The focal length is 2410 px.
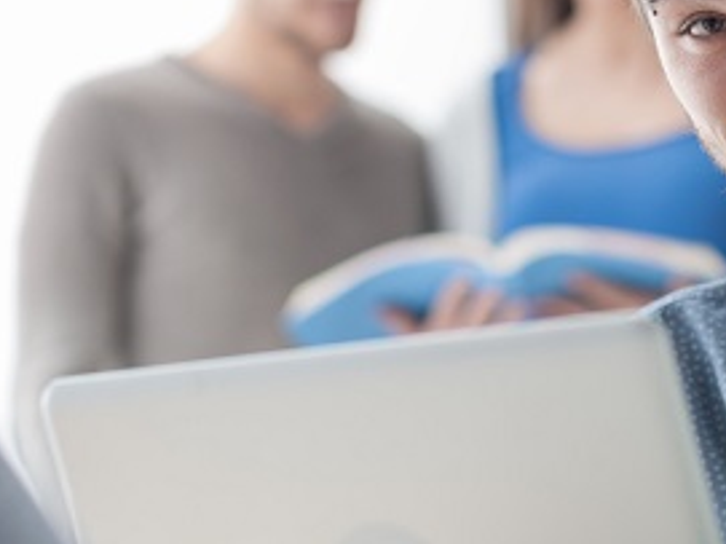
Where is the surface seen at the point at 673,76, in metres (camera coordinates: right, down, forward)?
(0.19, -0.12, 1.46)

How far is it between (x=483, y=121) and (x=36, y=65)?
631 millimetres

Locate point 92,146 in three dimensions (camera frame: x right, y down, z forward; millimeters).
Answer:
(-271, -127, 2433)

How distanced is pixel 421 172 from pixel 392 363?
1.44 m

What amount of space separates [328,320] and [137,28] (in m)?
0.78

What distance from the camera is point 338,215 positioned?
250 cm

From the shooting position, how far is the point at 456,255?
2176 millimetres

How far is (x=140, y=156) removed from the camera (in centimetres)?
244

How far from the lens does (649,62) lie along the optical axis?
233 centimetres

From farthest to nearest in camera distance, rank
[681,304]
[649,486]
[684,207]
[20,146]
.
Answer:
1. [20,146]
2. [684,207]
3. [681,304]
4. [649,486]

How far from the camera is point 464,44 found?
3019 mm

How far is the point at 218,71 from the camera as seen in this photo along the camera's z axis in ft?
8.25

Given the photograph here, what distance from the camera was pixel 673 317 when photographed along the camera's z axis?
150 cm

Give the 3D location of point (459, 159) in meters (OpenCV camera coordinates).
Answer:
(0.10, -0.12, 2.51)

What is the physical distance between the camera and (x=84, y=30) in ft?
9.32

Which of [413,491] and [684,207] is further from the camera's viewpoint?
[684,207]

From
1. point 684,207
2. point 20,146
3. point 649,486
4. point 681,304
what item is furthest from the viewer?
point 20,146

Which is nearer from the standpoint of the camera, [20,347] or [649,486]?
[649,486]

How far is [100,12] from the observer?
9.35 ft

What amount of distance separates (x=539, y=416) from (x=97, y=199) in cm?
135

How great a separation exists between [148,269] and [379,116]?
0.33 m

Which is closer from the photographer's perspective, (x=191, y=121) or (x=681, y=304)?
(x=681, y=304)

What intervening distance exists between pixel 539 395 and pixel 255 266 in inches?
53.6
